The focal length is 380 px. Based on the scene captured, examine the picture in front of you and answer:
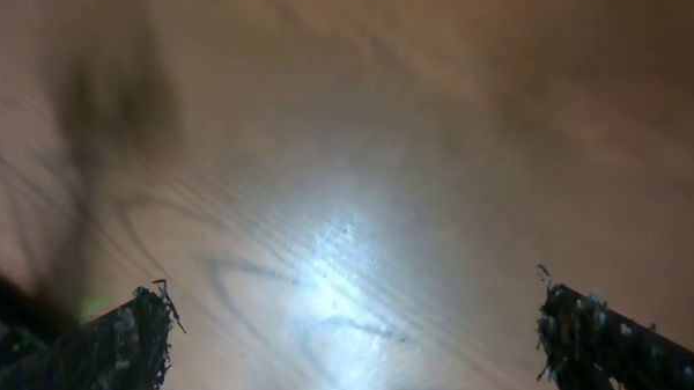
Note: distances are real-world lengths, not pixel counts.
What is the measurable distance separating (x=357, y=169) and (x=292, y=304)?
0.419 feet

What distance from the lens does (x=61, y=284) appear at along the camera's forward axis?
0.397 metres

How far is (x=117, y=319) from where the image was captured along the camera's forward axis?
77 mm

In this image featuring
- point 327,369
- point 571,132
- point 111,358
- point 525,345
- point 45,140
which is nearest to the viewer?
point 111,358

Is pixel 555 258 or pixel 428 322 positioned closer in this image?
pixel 555 258

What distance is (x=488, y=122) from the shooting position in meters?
0.256

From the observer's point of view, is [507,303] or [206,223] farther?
[206,223]

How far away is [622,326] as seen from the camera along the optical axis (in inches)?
2.79

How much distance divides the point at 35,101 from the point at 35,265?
17.6 cm

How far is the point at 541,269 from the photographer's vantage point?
0.257 m

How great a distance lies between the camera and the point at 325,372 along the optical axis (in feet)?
1.032

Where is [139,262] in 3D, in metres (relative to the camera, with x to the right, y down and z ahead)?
(-0.201, 0.065, 0.361)

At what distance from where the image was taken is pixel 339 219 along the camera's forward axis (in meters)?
0.296

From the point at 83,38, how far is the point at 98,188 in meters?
0.144

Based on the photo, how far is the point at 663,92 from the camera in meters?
0.225

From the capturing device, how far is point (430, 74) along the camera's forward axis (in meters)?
0.264

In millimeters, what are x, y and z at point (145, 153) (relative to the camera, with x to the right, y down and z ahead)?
(-187, -39, 345)

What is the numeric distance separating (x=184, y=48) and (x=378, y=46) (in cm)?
17.2

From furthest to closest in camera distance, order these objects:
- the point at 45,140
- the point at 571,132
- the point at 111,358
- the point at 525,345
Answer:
the point at 45,140 → the point at 525,345 → the point at 571,132 → the point at 111,358

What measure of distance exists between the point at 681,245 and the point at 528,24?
169 mm

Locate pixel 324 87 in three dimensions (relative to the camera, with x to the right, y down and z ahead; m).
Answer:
(-0.017, -0.083, 0.288)

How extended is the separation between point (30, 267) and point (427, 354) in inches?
16.87

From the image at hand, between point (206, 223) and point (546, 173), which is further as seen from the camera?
point (206, 223)
